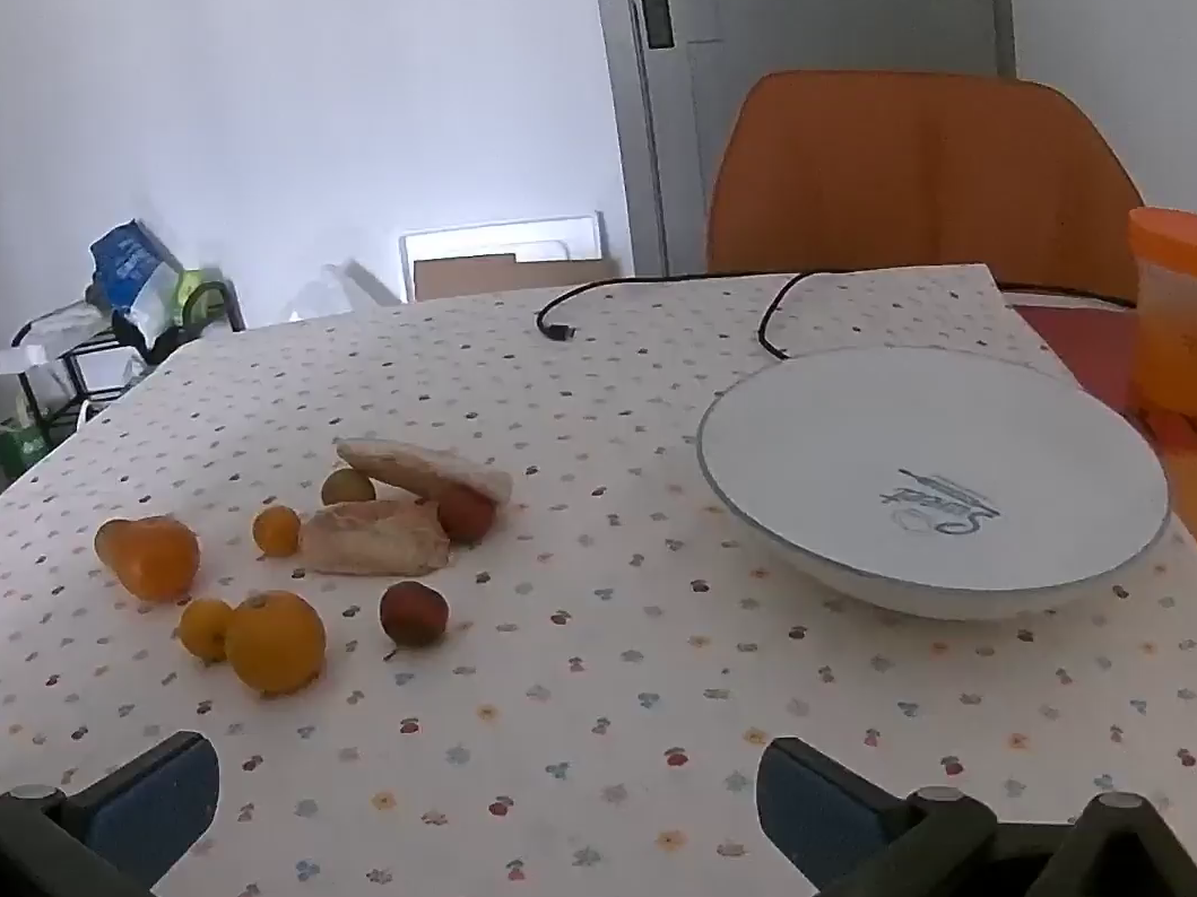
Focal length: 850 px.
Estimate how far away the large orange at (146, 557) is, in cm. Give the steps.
Actual size ≈ 3.9 cm
Edge pixels: (146, 517), (146, 602)
Size in pixels = 602 − 517 = 85 px
Distance from the camera = focal length × actual size / size in pixels = 850 × 3.9 / 85 = 39.0 cm
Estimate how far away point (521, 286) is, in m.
1.802
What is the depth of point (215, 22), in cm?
163.3
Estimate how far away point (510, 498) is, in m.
0.376
